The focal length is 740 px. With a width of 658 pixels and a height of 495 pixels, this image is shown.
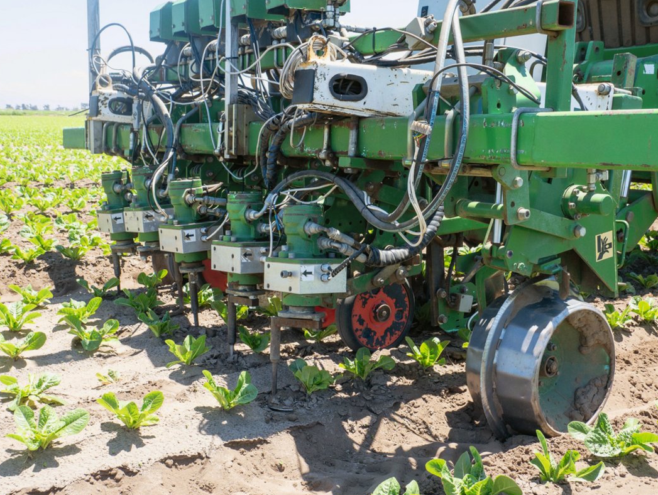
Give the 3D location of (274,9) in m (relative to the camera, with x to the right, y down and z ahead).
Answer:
(-0.31, -1.38, 4.33)

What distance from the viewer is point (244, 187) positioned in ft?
16.1

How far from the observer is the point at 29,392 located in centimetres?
339

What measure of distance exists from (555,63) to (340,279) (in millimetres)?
1274

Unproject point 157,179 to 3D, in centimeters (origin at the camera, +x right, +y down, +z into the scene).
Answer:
(-110, -44, 477)

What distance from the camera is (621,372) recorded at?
4.05 meters

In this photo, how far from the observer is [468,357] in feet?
10.2

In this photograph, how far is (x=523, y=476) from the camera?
2.81 meters

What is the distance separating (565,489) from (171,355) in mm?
2283

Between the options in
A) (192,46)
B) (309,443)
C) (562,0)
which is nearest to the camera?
(562,0)

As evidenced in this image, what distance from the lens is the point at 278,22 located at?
15.3 feet

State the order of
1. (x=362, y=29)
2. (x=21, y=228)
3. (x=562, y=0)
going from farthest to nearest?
(x=21, y=228) > (x=362, y=29) > (x=562, y=0)

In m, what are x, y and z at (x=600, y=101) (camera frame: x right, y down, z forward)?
(1.23, -0.66, 3.37)

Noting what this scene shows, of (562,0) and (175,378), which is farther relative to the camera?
(175,378)

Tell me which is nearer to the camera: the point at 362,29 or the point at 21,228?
the point at 362,29

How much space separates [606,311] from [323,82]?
2.75 m

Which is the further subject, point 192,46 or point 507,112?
point 192,46

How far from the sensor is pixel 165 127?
476 cm

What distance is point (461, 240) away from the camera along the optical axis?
173 inches

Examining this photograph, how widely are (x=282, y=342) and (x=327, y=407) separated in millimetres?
956

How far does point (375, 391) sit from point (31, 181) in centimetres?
867

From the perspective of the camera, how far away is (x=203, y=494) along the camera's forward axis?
110 inches

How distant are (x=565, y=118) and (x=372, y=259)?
46.3 inches
